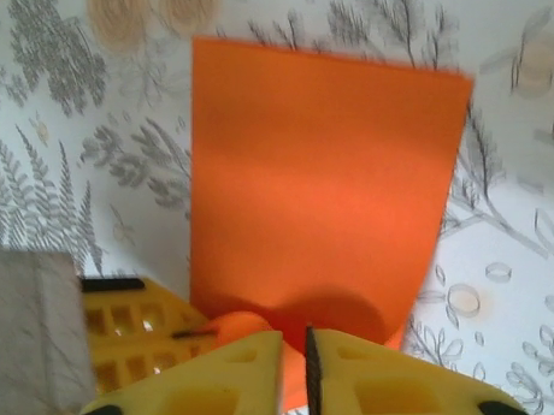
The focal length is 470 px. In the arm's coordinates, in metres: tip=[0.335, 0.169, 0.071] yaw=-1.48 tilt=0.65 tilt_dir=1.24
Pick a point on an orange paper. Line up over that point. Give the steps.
Orange paper: pixel (324, 154)
Spot straight below the gripper: (407, 256)
Offset right in the image ≈ -0.028 m
Offset up in the image ≈ 0.030 m
Image right, in the arm's axes = (cos(yaw), sin(yaw)) = (cos(-1.48), sin(-1.48)) = (0.091, -0.996)
Image up, in the arm's axes = (-sin(yaw), cos(yaw)) = (0.996, 0.091)
Move = offset right × image right + offset up × image up = -0.028 × (0.091, -0.996) + 0.030 × (0.996, 0.091) = (0.027, 0.031) m
Goal = tip + move = (0.335, 0.169) + (0.027, 0.031) = (0.362, 0.200) m
Length of the move = √(0.027² + 0.031²) = 0.041 m
Already lined up (within 0.02 m)? 0.041 ≥ 0.02, so no
